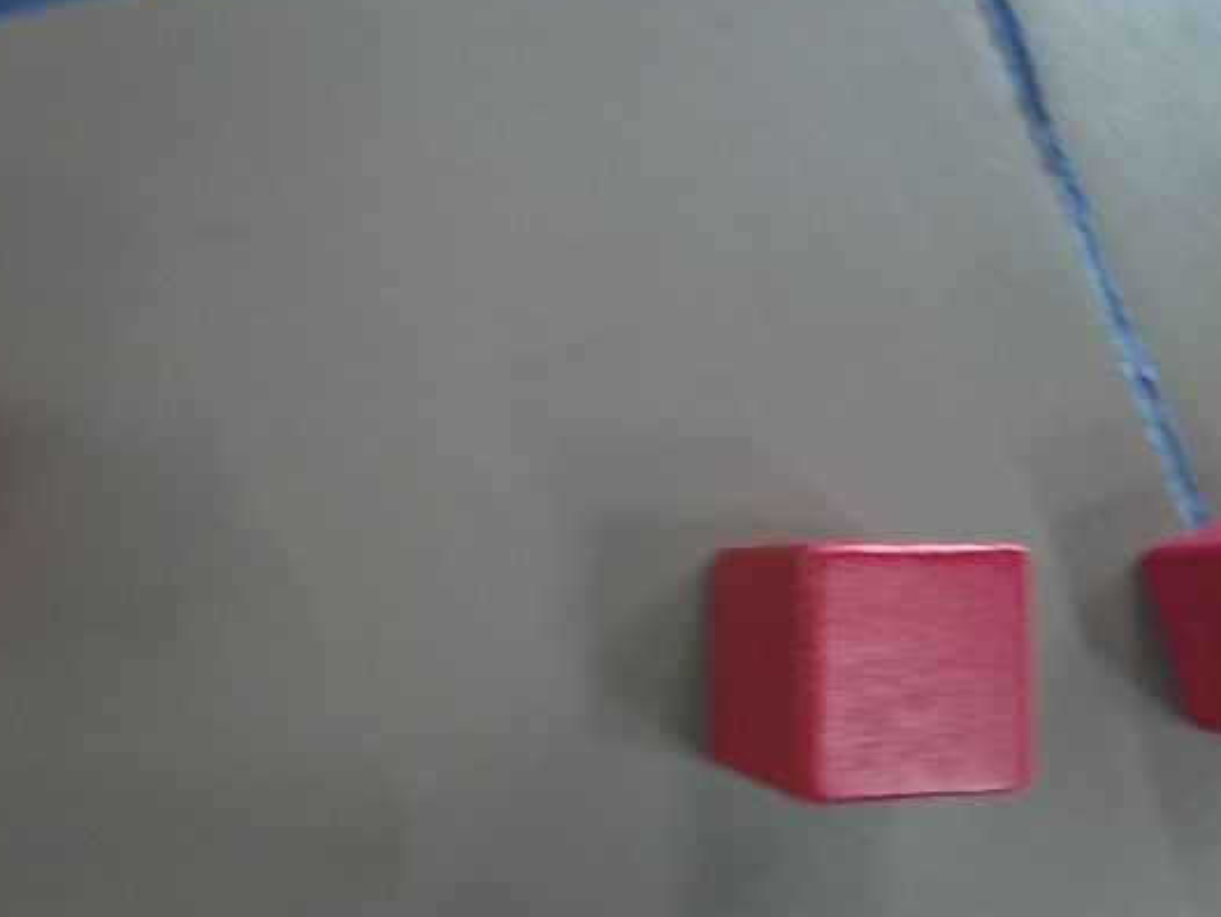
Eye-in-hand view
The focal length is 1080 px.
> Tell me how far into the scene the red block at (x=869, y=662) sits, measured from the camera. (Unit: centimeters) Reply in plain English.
The red block at (x=869, y=662) appears at a camera distance of 21.1 centimeters.
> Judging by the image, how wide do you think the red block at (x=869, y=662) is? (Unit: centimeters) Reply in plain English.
In reality, the red block at (x=869, y=662) is 6.7 centimeters wide.
